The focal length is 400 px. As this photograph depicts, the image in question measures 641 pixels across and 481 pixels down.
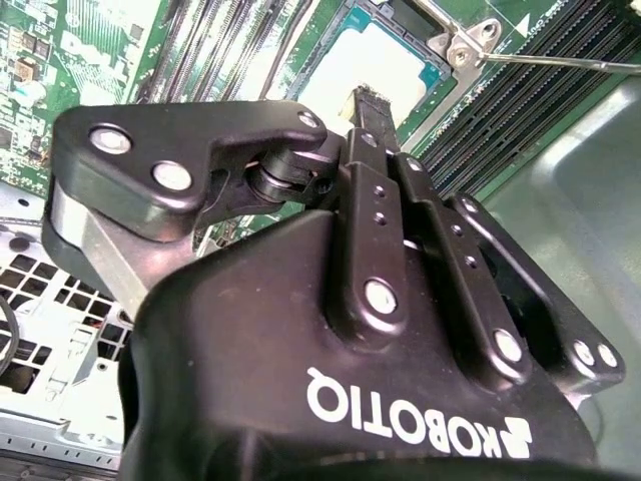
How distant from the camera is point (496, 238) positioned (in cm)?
10.3

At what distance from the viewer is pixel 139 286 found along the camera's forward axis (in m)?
0.064

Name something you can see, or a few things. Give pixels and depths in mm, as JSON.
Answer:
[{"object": "cpu", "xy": [377, 56], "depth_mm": 154}]

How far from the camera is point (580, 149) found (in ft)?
0.584

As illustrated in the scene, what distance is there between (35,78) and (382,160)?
0.160m

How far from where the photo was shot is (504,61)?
0.161m

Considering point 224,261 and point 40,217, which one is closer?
point 224,261

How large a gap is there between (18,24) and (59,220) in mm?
132

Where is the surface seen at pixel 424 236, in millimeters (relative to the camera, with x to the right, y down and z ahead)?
(24, -1, 93)

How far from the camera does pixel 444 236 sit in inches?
3.42

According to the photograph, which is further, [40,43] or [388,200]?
[40,43]

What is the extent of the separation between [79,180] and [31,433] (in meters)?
0.232

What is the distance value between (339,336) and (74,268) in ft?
0.197

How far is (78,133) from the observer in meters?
0.066

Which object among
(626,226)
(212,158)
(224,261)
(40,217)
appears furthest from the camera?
(40,217)

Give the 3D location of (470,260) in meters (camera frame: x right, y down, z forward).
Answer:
(0.032, 0.004, 0.084)

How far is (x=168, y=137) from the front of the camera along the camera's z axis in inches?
2.98

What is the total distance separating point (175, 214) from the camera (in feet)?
0.219
